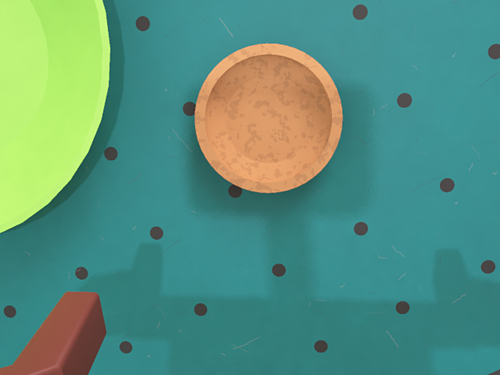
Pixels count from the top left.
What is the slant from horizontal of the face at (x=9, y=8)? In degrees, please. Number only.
0

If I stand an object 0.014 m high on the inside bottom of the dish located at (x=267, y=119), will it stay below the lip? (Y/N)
N

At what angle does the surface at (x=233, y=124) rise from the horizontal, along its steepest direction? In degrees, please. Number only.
0

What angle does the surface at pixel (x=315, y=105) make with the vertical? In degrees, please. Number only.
58

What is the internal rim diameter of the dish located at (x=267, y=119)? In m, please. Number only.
0.054

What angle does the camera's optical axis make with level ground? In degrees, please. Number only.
81

